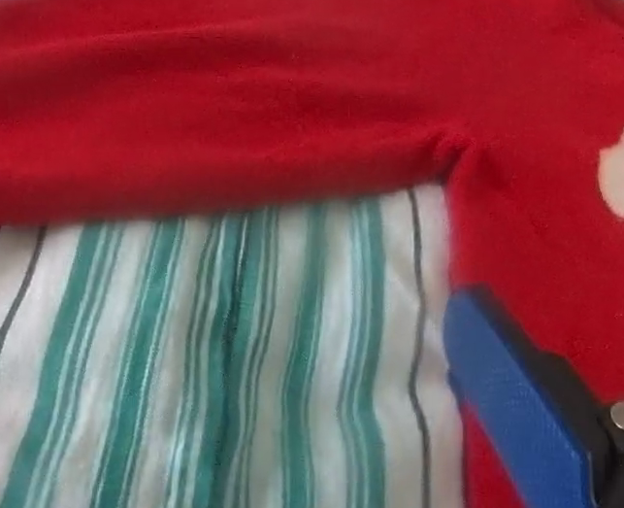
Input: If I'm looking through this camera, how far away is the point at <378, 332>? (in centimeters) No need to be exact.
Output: 17 cm.
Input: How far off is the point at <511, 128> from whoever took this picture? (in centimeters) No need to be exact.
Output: 24 cm.
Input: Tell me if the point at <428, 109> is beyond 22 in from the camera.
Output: Nope.
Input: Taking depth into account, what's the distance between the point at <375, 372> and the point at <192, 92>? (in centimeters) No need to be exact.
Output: 11 cm.
